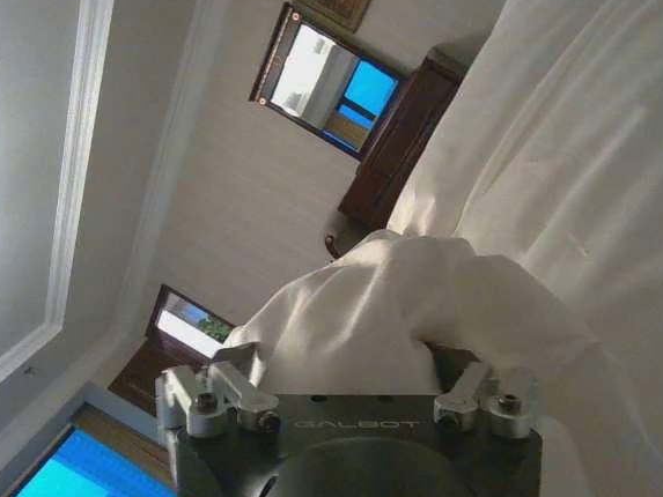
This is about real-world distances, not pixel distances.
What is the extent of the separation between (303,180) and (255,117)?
0.623 meters

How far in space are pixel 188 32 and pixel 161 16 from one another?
0.400 meters

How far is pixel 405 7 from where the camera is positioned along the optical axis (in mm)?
2908

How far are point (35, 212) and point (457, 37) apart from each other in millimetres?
2956

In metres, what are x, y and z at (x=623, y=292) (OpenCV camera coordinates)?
(0.154, 0.024, 0.242)

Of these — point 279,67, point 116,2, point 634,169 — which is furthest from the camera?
point 279,67

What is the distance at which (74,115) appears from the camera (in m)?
2.726

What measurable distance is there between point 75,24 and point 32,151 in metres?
0.768

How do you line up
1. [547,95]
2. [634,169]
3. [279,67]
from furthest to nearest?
1. [279,67]
2. [547,95]
3. [634,169]

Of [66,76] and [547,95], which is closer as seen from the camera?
[547,95]

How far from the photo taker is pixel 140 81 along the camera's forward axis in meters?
3.055

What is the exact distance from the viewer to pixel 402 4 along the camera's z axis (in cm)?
290.2

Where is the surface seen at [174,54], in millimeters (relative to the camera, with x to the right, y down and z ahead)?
(-1139, -1405, 3247)

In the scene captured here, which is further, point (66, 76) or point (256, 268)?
point (256, 268)

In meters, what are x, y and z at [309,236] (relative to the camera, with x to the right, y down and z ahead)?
(-0.191, -0.104, 3.918)

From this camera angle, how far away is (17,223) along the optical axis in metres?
2.781

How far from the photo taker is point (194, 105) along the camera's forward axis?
11.832 feet

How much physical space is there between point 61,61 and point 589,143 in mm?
2868

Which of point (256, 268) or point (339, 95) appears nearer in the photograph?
point (339, 95)

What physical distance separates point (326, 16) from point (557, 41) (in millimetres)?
2945

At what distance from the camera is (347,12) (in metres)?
2.997

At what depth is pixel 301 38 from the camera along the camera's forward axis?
3.133 m

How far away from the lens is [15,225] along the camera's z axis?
276.2cm
